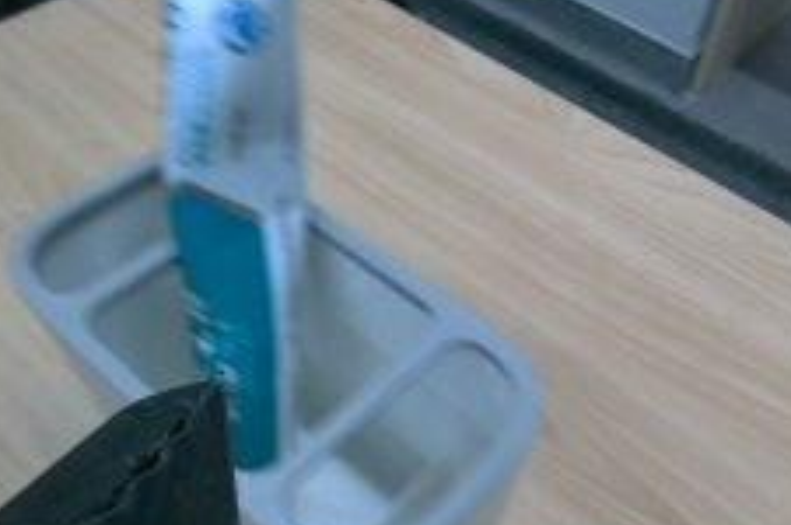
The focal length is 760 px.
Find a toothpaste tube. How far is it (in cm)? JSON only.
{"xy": [236, 166], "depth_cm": 19.3}
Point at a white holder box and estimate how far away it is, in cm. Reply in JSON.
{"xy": [372, 509], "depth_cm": 28.5}
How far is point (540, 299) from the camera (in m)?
0.362
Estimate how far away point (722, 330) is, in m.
0.360
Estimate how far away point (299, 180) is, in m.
0.206
